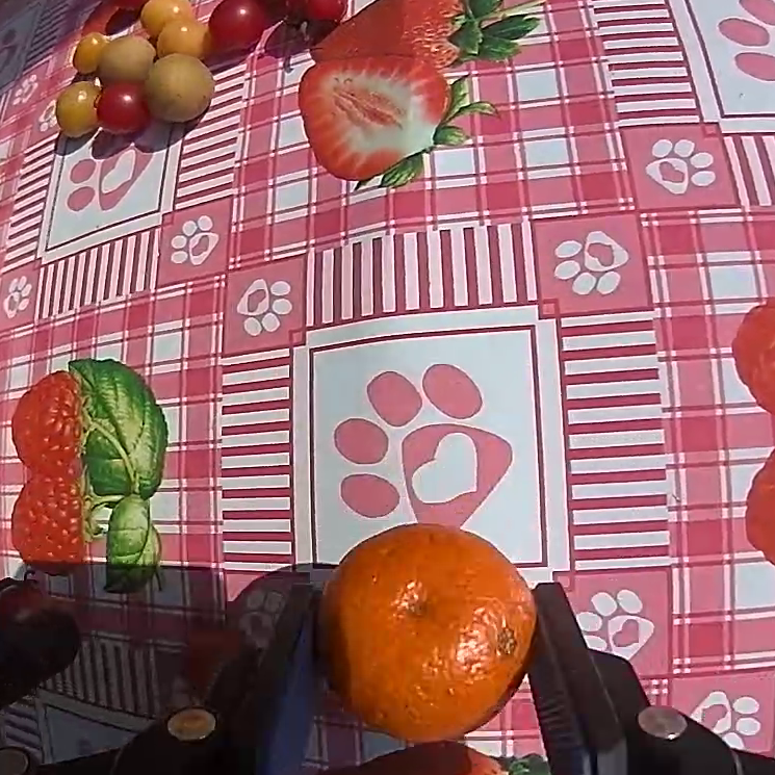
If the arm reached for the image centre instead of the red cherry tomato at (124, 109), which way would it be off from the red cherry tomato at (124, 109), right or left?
Right

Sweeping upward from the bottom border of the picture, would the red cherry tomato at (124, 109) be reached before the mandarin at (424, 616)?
No

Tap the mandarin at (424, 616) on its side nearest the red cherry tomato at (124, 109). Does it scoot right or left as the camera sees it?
Right

